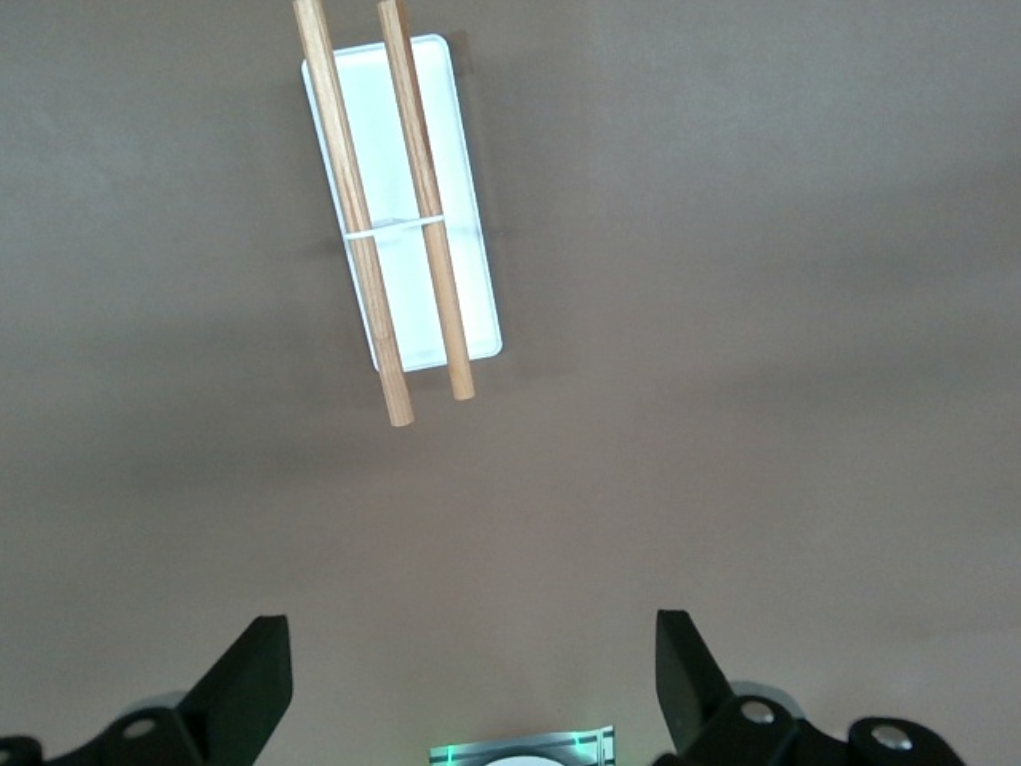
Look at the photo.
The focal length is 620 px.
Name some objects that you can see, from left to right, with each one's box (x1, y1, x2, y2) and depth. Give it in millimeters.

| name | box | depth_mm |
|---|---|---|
| wooden stick | [294, 0, 415, 426] | 350 |
| white plastic tray | [302, 35, 503, 370] | 449 |
| wooden stick | [378, 0, 474, 401] | 410 |

